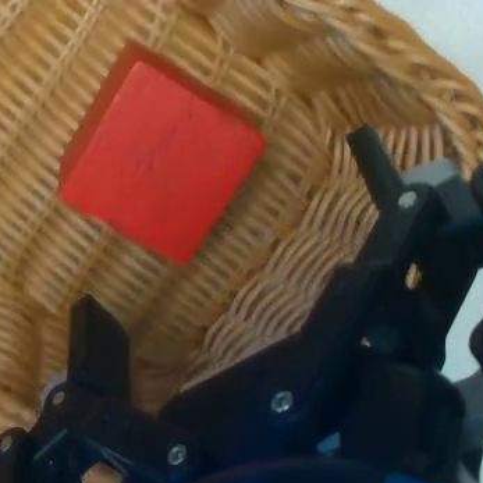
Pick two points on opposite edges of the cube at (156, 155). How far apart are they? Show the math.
Actual size: about 6.0 cm
Edge pixels: (86, 114), (231, 199)
Size in pixels = sqrt((231 - 86)^2 + (199 - 114)^2) = 168 px
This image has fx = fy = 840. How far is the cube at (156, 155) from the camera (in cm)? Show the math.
Depth = focal length * actual size / size in pixels = 840 * 6.0 / 168 = 30.0 cm
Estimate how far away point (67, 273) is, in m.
0.35
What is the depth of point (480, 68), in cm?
31.8
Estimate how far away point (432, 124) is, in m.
0.28
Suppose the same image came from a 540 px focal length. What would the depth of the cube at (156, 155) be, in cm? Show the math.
Depth = focal length * actual size / size in pixels = 540 * 6.0 / 168 = 19.3 cm
